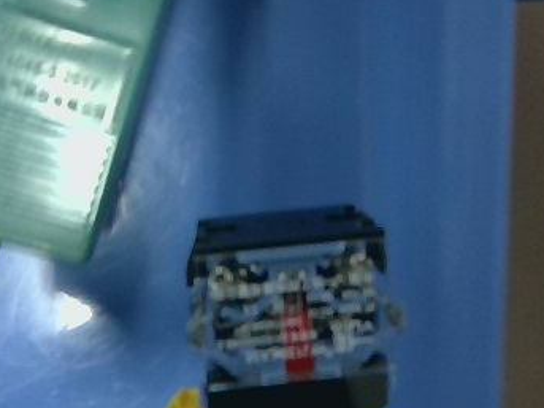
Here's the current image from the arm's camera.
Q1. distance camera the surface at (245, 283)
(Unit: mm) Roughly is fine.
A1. 134 mm

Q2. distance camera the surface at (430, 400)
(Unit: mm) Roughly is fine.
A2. 208 mm

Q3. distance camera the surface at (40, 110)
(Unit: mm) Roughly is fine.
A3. 150 mm

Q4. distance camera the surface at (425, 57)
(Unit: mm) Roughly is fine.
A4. 190 mm

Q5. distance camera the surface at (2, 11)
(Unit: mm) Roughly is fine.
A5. 144 mm

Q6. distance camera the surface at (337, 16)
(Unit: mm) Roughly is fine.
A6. 184 mm

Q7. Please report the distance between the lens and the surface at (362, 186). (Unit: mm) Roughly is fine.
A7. 194 mm

